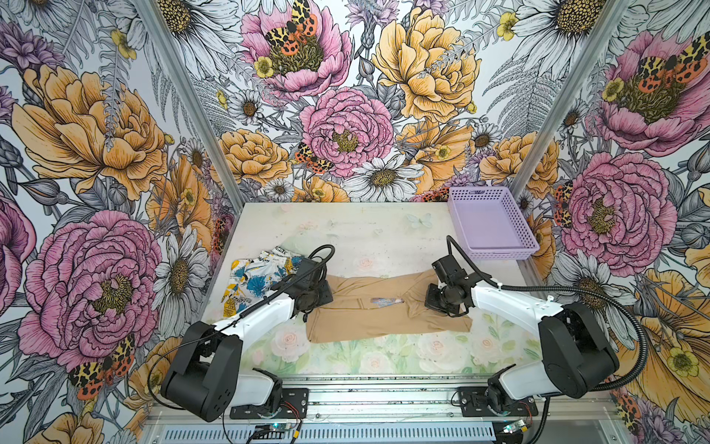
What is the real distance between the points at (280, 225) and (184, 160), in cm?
41.0
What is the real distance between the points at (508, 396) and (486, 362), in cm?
18.9
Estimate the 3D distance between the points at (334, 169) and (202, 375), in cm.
85.0
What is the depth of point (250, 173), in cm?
115.3
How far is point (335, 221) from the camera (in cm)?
118.4
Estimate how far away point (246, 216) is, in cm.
121.3
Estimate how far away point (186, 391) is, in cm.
42.8
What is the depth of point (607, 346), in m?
0.456
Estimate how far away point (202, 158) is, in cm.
99.4
